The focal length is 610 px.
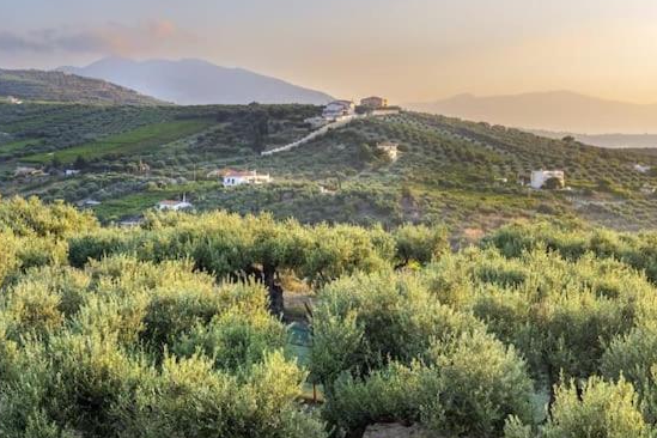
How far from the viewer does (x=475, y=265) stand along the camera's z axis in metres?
20.3

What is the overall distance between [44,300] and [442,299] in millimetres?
9310

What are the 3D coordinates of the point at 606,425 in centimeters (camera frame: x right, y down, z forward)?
(304, 231, 743)

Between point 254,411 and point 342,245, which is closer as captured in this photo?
point 254,411

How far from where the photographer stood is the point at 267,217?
26211mm

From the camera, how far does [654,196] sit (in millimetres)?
67825

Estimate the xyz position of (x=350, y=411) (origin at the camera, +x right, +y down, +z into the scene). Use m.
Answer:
(0.27, 2.85, 9.25)

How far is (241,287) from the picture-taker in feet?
45.9

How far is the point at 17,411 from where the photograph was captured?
27.6 ft

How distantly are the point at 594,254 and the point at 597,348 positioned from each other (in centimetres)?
1411

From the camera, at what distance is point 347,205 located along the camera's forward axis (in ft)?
175

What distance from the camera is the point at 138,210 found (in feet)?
177

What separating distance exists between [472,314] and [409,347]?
5.92 ft

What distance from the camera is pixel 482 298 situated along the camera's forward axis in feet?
46.6

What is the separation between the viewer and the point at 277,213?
166 ft

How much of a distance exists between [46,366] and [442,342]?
6.59 meters

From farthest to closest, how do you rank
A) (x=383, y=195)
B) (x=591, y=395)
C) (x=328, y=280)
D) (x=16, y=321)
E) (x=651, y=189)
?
(x=651, y=189), (x=383, y=195), (x=328, y=280), (x=16, y=321), (x=591, y=395)

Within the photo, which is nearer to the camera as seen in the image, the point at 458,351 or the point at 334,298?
the point at 458,351

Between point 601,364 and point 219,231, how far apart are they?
14.9m

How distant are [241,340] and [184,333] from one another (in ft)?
4.31

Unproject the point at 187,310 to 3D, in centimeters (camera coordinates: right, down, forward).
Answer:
(-296, 191, 1238)

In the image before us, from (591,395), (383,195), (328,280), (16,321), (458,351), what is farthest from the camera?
(383,195)

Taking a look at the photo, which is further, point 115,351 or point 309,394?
point 309,394
